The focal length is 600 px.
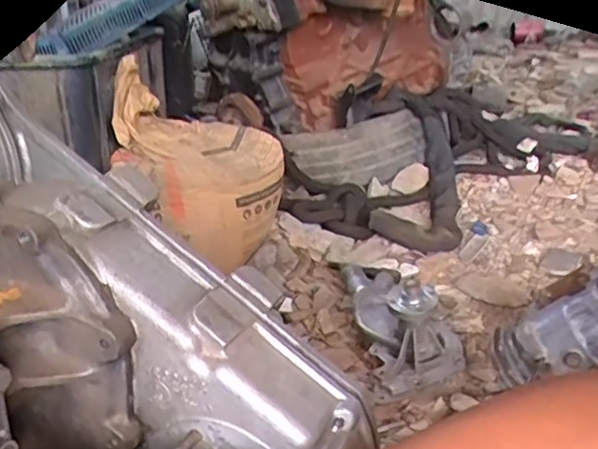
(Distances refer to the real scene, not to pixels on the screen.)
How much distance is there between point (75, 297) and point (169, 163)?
709 millimetres

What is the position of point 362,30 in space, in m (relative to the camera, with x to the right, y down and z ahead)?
(0.148, -0.454, 1.405)

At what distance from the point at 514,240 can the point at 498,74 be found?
1305 mm

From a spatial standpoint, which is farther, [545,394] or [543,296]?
[543,296]

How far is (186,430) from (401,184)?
3.545 ft

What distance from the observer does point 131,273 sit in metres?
0.36

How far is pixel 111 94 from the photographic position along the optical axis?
1.09m

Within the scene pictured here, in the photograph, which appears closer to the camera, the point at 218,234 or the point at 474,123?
the point at 218,234

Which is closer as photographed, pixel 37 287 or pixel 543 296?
pixel 37 287

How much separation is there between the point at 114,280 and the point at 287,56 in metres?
1.08

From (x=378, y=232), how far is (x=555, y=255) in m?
0.34

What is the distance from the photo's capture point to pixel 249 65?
1375 mm

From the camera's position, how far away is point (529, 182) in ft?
4.82

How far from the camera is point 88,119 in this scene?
1031mm

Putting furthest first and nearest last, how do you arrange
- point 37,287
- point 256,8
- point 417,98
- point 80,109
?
1. point 417,98
2. point 256,8
3. point 80,109
4. point 37,287

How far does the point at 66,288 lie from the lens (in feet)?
1.14

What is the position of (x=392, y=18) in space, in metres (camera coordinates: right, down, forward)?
(0.206, -0.455, 1.329)

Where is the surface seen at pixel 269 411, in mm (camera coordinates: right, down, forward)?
(-17, 107, 345)

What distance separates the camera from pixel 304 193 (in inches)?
53.95

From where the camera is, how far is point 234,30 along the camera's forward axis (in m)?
1.34

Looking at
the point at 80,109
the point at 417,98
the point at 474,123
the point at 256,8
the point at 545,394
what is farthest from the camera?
the point at 474,123

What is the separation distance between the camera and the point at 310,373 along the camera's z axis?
1.226 ft

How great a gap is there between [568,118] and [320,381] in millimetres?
1784
